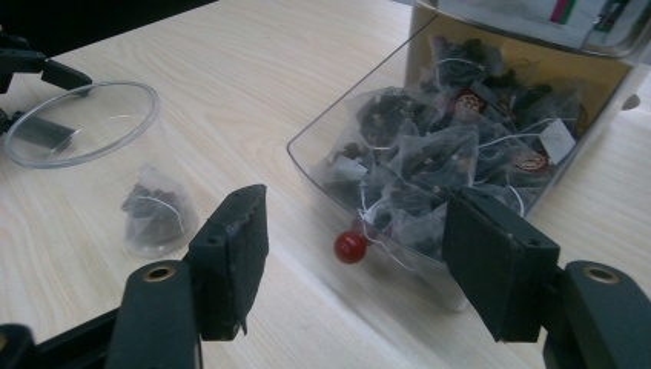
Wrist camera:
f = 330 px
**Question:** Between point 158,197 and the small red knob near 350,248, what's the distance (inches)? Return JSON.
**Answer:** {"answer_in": 4}

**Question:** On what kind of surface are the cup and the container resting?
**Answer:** They are resting on a light-coloured surface with a wood-grain pattern.

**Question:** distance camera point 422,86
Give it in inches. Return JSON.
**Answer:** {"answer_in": 9}

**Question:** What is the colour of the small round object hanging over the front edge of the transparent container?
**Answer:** The small round object is red.

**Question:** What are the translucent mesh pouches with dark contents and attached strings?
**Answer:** Tea bags

